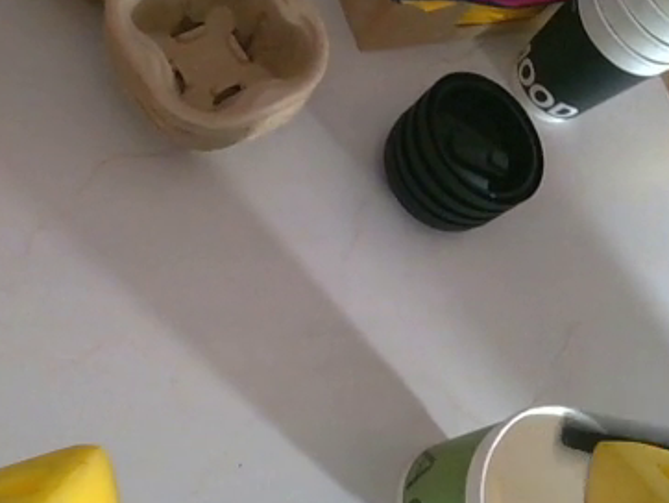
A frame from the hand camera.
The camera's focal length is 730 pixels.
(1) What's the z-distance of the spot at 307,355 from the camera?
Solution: 42.3 cm.
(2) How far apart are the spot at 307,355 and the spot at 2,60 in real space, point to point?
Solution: 24.2 cm.
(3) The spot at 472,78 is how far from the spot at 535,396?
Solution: 20.6 cm.
